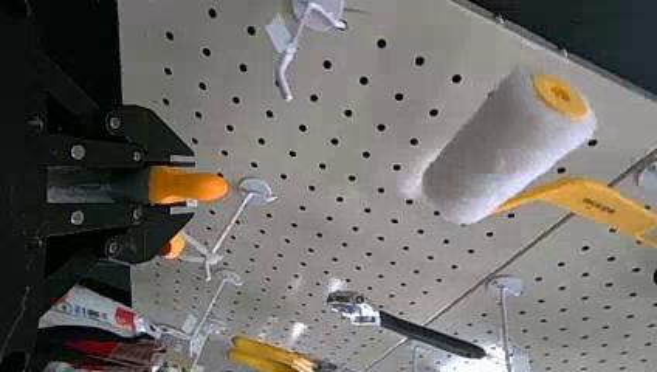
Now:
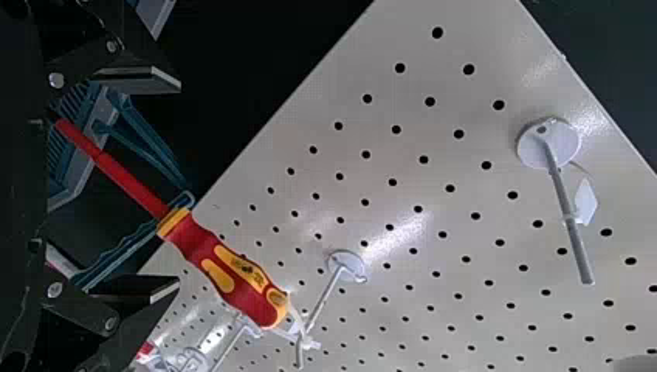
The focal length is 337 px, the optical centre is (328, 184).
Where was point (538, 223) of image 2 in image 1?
[364, 80]
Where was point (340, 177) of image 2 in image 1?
[200, 115]
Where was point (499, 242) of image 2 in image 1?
[347, 113]
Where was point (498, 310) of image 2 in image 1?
[389, 177]
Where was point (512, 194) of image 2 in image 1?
[326, 64]
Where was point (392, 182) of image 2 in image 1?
[239, 100]
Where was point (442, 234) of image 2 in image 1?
[302, 128]
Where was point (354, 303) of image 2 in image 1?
[284, 221]
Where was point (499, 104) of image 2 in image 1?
out of view
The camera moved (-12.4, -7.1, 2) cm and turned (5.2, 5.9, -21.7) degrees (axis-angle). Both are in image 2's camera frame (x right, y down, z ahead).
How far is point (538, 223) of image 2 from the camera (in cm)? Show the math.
In image 1: (364, 80)
Lens distortion: small
Corrected for the turn = (364, 80) rotated by (-5.2, -5.9, 21.7) degrees = (359, 126)
Shift in x = 359 − 538 = -179 px
Pixels from centre = 359 − 328 = 31 px
Depth = (focal length × move right − pixels from centre × move ahead) / shift = (337 × (-12.4) − 31 × 2) / (-179) = (-4178.8 − 62) / (-179) = -4240.8 / (-179) = 23.7 cm
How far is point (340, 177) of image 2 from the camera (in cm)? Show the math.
In image 1: (200, 115)
Lens distortion: small
Corrected for the turn = (200, 115) rotated by (-5.2, -5.9, 21.7) degrees = (193, 94)
Shift in x = 193 − 340 = -147 px
Pixels from centre = 193 − 328 = -135 px
Depth = (focal length × move right − pixels from centre × move ahead) / shift = (337 × (-12.4) − (-135) × 2) / (-147) = (-4178.8 − (-270)) / (-147) = -3908.8 / (-147) = 26.6 cm
